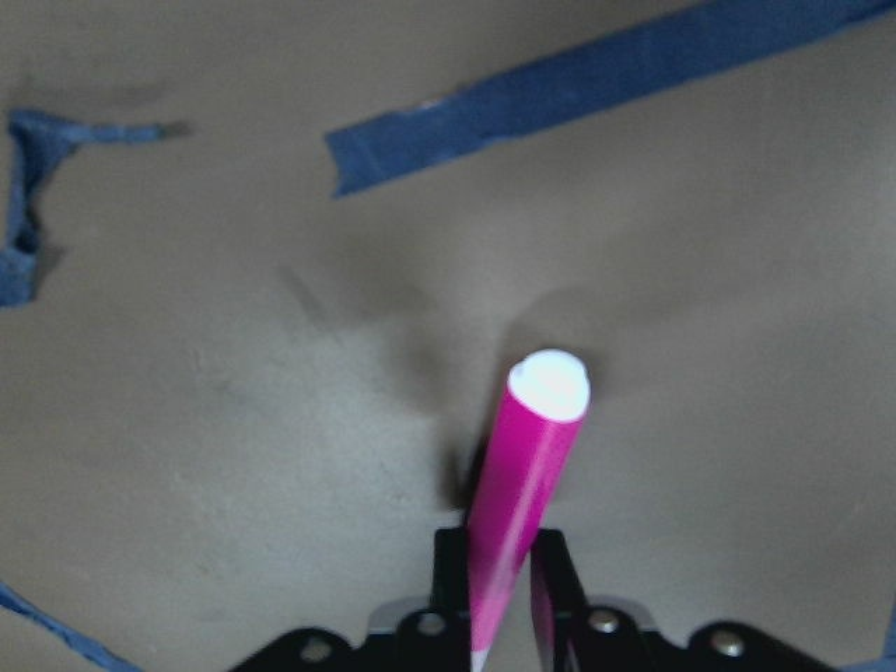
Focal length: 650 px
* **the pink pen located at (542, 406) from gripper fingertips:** 61mm.
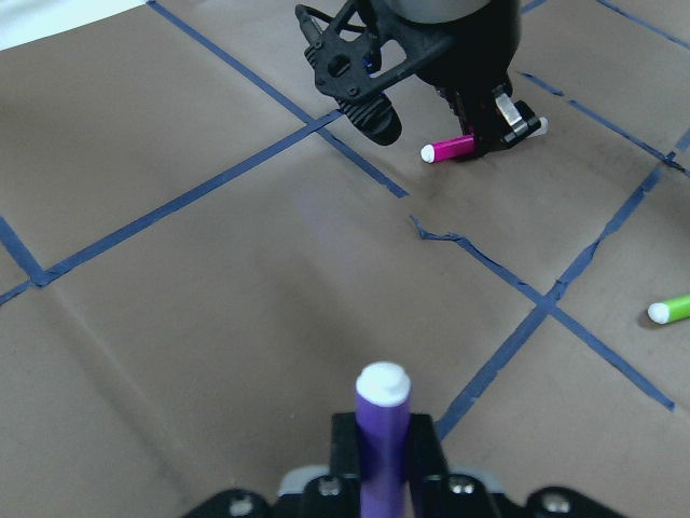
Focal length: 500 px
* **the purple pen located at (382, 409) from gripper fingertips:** 29mm.
